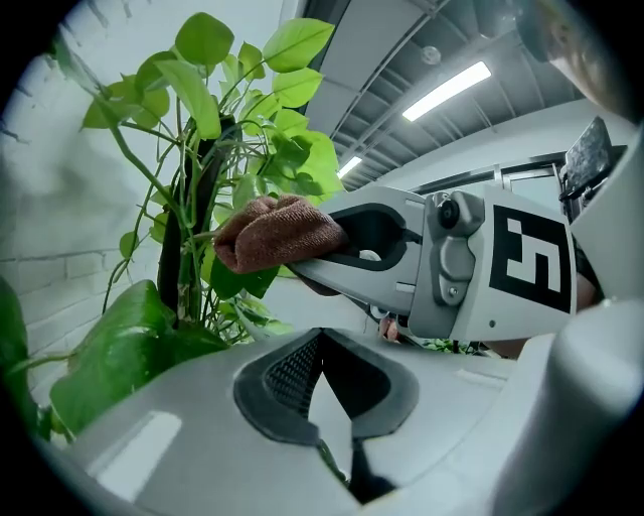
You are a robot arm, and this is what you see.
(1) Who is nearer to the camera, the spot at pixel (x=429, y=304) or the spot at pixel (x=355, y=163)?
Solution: the spot at pixel (x=429, y=304)
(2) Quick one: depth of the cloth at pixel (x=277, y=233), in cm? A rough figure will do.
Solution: 10 centimeters
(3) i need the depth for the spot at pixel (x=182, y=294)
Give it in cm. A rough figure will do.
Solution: 20 centimeters
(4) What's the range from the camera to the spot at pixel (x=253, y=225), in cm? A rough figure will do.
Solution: 10 centimeters
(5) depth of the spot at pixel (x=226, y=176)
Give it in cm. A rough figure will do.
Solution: 28 centimeters
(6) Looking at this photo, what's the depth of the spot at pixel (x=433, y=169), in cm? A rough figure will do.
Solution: 205 centimeters
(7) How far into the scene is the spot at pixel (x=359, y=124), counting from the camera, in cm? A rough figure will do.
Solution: 207 centimeters
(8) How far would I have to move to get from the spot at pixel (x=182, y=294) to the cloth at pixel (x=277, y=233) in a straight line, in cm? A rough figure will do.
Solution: 24 centimeters
